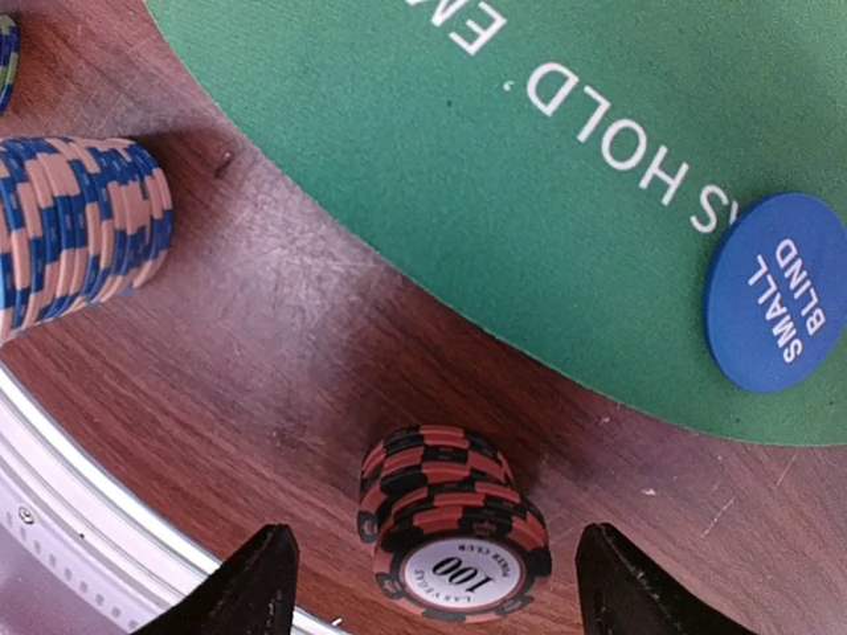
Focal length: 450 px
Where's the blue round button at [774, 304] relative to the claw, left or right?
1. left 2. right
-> 2
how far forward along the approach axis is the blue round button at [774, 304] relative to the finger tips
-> 1.4 centimeters
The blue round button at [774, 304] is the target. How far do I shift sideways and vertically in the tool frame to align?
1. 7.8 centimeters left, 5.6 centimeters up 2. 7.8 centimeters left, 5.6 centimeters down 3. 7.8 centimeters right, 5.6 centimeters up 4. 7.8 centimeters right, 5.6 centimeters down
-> 3
